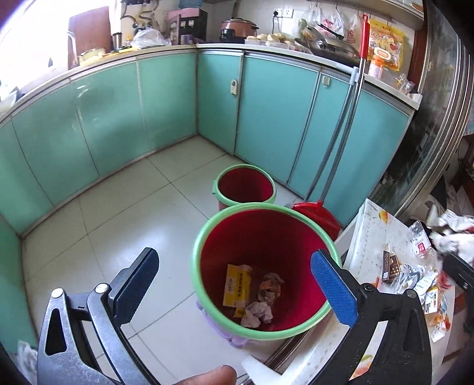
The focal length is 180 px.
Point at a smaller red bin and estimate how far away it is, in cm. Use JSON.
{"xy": [245, 186], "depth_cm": 84.9}
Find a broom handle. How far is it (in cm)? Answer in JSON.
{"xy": [357, 88], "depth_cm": 40.9}
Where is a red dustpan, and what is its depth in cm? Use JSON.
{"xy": [318, 217], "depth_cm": 74.5}
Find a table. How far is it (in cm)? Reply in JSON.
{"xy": [370, 237], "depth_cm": 33.3}
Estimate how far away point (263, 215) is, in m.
0.354
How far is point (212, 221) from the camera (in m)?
0.298
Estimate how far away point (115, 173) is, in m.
1.065
